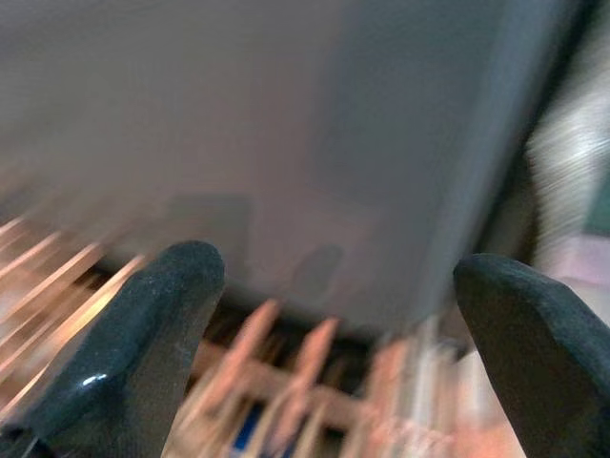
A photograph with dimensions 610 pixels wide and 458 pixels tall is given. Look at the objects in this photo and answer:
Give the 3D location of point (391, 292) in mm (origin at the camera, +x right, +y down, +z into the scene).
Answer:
(48, 38, 231)

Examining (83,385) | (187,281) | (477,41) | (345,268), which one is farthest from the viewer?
(345,268)

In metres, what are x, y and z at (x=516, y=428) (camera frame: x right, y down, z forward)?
(0.040, 0.039, 0.076)

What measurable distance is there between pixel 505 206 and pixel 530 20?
0.246 feet

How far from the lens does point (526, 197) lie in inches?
6.56

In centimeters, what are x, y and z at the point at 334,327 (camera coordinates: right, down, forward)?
(1.7, 6.9, 27.2)

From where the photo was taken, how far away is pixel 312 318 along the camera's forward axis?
0.896 feet

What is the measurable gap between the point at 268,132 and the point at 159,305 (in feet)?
0.456

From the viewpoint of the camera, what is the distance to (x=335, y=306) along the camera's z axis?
0.256 m

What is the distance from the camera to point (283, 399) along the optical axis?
0.833ft

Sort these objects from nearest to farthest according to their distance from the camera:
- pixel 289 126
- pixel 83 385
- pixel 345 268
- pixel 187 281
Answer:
pixel 83 385, pixel 187 281, pixel 289 126, pixel 345 268

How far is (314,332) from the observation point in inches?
11.15

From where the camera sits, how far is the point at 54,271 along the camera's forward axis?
1.031ft

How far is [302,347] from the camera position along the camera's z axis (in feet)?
0.930

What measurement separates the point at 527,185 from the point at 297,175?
0.344 feet

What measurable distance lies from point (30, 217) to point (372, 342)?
0.293 metres

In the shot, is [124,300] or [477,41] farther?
[477,41]

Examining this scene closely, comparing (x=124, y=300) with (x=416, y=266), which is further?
(x=416, y=266)

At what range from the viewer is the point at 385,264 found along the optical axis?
21.9 centimetres

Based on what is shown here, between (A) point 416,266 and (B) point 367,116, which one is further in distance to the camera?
(A) point 416,266

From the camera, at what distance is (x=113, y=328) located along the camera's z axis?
6.0 cm

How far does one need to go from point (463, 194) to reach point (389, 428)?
5.92 inches

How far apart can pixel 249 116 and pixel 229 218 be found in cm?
7.2
